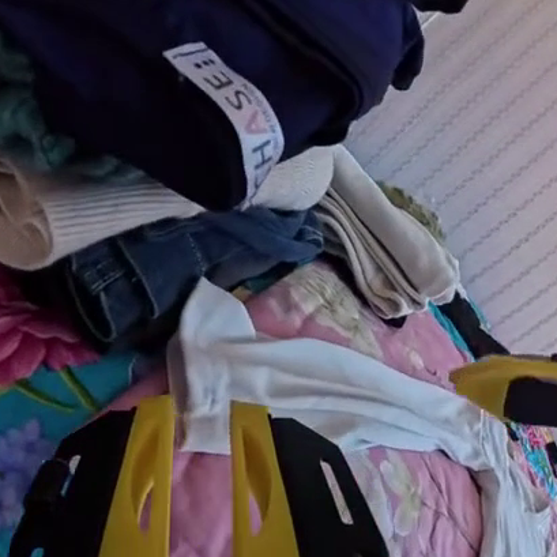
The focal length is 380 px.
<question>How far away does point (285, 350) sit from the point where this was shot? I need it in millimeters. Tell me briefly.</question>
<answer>The range from the camera to point (285, 350) is 305 millimeters.</answer>
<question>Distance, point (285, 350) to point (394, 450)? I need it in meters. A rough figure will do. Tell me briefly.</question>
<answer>distance from point (285, 350) to point (394, 450) is roughly 0.16 meters</answer>
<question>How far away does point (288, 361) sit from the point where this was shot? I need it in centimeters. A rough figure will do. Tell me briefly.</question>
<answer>Point (288, 361) sits 30 centimeters from the camera.</answer>
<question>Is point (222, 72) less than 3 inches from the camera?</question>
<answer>No</answer>
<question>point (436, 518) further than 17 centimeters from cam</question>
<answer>Yes</answer>
